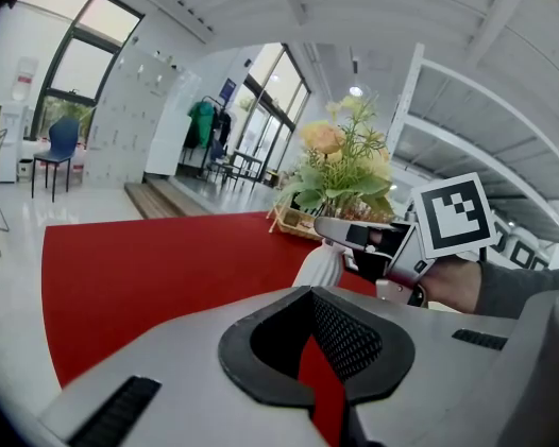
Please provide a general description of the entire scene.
The photo shows a bright indoor space with white walls, tall windows and a high ceiling with exposed beams. A red surface extends across the middle, with flowers and a hand-held device bearing a black-and-white square marker to the right. Part of a gripper fills the foreground, while a chair and hanging clothes are visible in the background.
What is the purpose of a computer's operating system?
An operating system manages the computer's hardware and allows other programs to run on it.
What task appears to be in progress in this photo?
Handling a vase of flowers.
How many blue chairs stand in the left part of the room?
One.
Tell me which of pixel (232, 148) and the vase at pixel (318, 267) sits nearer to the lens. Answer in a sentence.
Between pixel (232, 148) and the vase at pixel (318, 267), the lens is nearest to the vase at pixel (318, 267).
